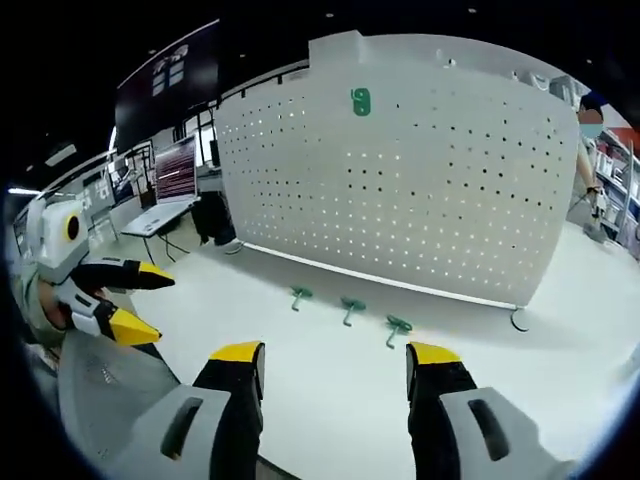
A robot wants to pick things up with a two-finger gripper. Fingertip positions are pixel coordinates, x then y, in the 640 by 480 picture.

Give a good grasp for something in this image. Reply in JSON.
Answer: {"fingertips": [[373, 320], [423, 332]]}

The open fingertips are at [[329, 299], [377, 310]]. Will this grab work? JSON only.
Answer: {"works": true}

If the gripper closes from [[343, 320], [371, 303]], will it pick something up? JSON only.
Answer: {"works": false, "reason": "slips"}

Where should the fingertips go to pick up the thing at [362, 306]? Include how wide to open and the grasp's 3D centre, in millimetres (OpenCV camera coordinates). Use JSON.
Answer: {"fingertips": [[333, 308], [374, 308]], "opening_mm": 67, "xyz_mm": [36, 102, 335]}

